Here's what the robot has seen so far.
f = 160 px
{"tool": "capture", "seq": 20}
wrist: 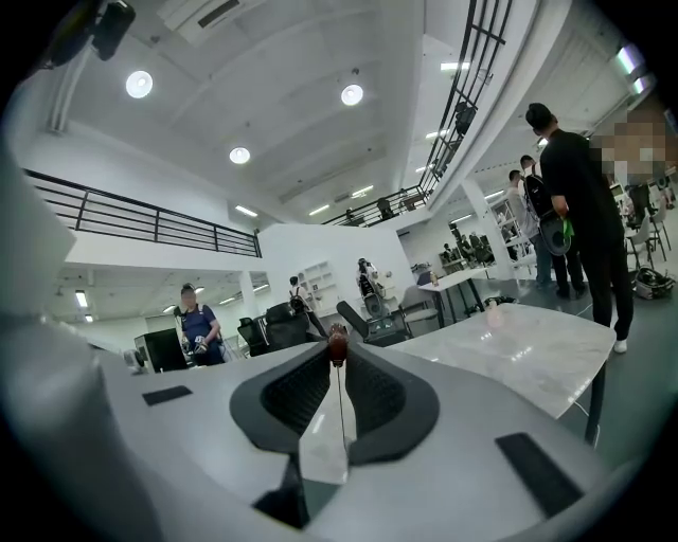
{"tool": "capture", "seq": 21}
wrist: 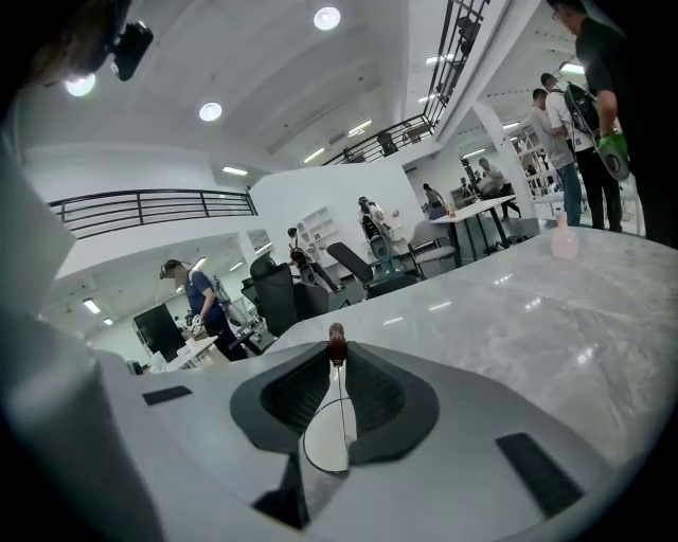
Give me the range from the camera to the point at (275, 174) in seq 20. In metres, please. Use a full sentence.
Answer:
From the lens, the point at (275, 174) in seq 20 is about 4.92 metres away.
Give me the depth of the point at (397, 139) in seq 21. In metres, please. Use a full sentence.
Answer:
The point at (397, 139) in seq 21 has a depth from the camera of 3.73 metres.
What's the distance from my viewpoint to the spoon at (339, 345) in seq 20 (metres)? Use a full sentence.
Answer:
The camera sees the spoon at (339, 345) in seq 20 at a depth of 0.10 metres.
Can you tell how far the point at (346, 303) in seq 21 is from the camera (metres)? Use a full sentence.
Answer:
The range from the camera to the point at (346, 303) in seq 21 is 1.59 metres.
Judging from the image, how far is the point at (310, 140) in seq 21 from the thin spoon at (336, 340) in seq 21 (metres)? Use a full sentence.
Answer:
distance from the point at (310, 140) in seq 21 to the thin spoon at (336, 340) in seq 21 is roughly 7.44 metres
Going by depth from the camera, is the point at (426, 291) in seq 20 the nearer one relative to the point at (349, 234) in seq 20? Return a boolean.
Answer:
true
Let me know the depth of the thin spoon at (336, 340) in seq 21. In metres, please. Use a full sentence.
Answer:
The camera depth at the thin spoon at (336, 340) in seq 21 is 0.10 metres.
